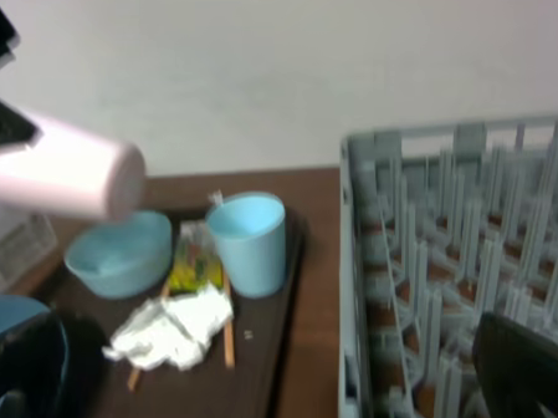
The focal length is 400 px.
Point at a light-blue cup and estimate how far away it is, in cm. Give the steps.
Location: (245, 220)
Opposite edges: (246, 193), (246, 296)
Size in the image = 296 - 193 = 103 px
Real size ≈ 10.5 cm
Depth = focal length · real size / size in the image = 400 · 10.5 / 103 = 40.8 cm
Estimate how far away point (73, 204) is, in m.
0.264
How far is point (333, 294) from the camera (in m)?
0.405
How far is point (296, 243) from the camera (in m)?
0.476
